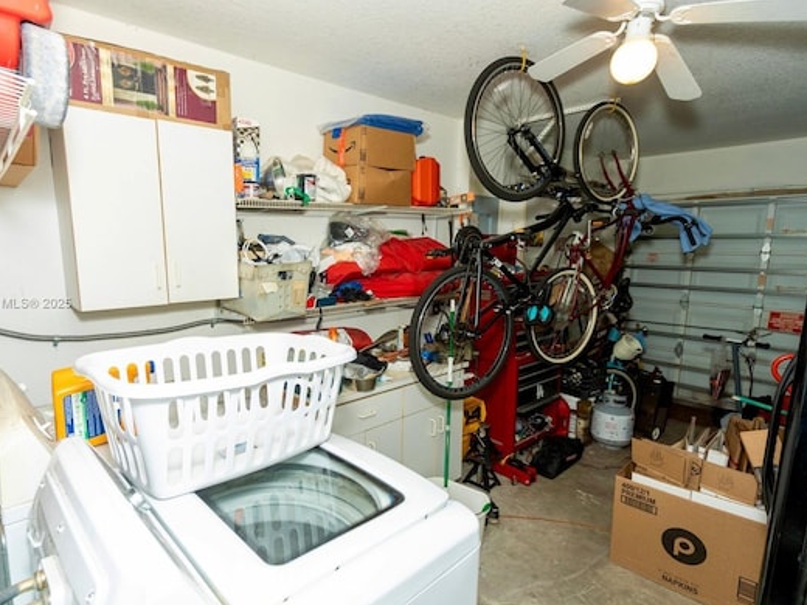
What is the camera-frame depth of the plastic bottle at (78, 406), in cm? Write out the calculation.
Edge pixels: (72, 367), (79, 436)
Actual size across the line of sight ≈ 20.0 cm
Size in pixels = sqrt((79 - 72)^2 + (436 - 367)^2) = 69 px
Focal length ≈ 430 px
Distance = focal length * actual size / size in pixels = 430 * 20.0 / 69 = 124.6 cm
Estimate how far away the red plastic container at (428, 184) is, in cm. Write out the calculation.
Edge pixels: (427, 156), (426, 206)
Actual size across the line of sight ≈ 33.2 cm
Size in pixels = sqrt((427 - 426)^2 + (206 - 156)^2) = 50 px
Distance = focal length * actual size / size in pixels = 430 * 33.2 / 50 = 285.5 cm
